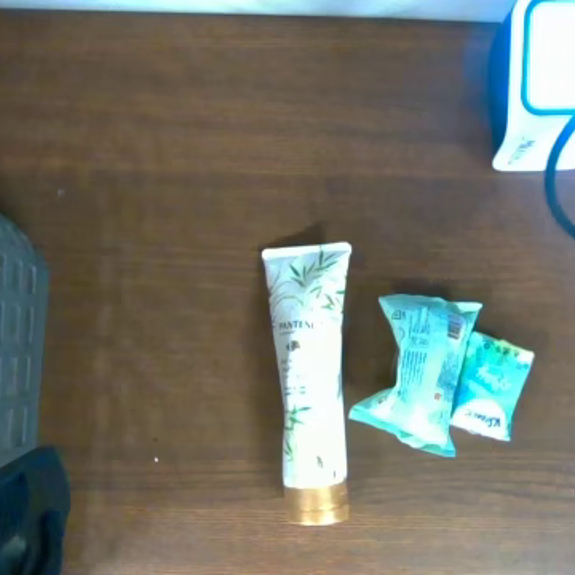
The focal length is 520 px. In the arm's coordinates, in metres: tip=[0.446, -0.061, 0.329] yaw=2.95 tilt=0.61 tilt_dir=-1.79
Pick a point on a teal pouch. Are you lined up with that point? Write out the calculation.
Teal pouch: at (409, 408)
Where the gripper would land if it went straight down: (316, 392)
Offset right in the image ~ 0.069 m
Offset up in the image ~ -0.010 m
Image right, in the arm's axes = (cos(yaw), sin(yaw)) = (cos(2.95), sin(2.95)) = (-0.982, 0.190)
Image up, in the arm's axes = (-sin(yaw), cos(yaw)) = (-0.190, -0.982)
Move = offset right * image right + offset up * image up = 0.069 * (-0.982, 0.190) + (-0.010) * (-0.190, -0.982) = (-0.066, 0.023) m
Goal = tip + move = (0.446, -0.061) + (-0.066, 0.023) = (0.380, -0.038) m
Distance to move = sqrt((-0.066)**2 + 0.023**2) = 0.070 m
Lined up (within 0.02 m)? 0.070 >= 0.02, so no
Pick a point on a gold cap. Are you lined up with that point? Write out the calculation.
Gold cap: at (317, 505)
Where the gripper would land if it went straight down: (316, 392)
Offset right in the image ~ 0.001 m
Offset up in the image ~ -0.081 m
Image right, in the arm's axes = (cos(yaw), sin(yaw)) = (cos(2.95), sin(2.95)) = (-0.982, 0.190)
Image up, in the arm's axes = (-sin(yaw), cos(yaw)) = (-0.190, -0.982)
Move = offset right * image right + offset up * image up = 0.001 * (-0.982, 0.190) + (-0.081) * (-0.190, -0.982) = (0.014, 0.080) m
Goal = tip + move = (0.446, -0.061) + (0.014, 0.080) = (0.460, 0.019) m
Distance to move = sqrt(0.014**2 + 0.080**2) = 0.081 m
Lined up (within 0.02 m)? 0.081 >= 0.02, so no
